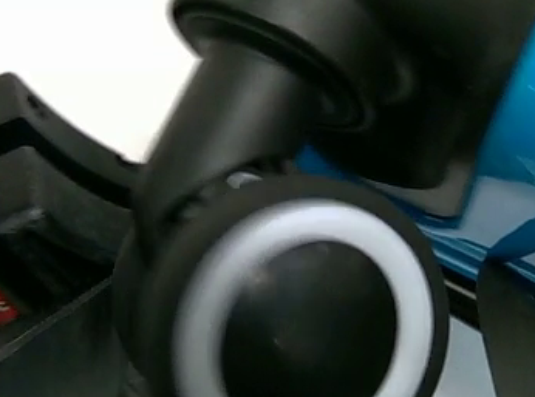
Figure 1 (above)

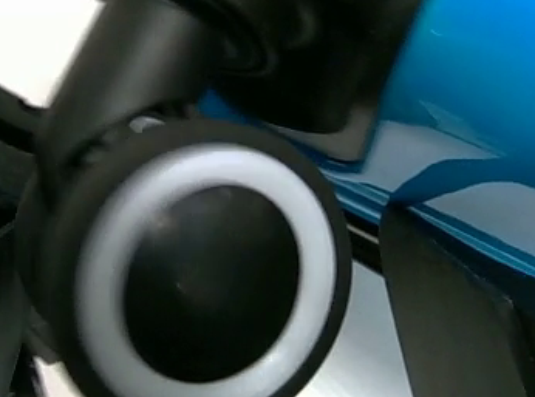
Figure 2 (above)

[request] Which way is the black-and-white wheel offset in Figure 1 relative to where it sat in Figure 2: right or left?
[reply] right
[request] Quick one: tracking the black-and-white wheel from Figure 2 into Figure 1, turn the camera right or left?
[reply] right
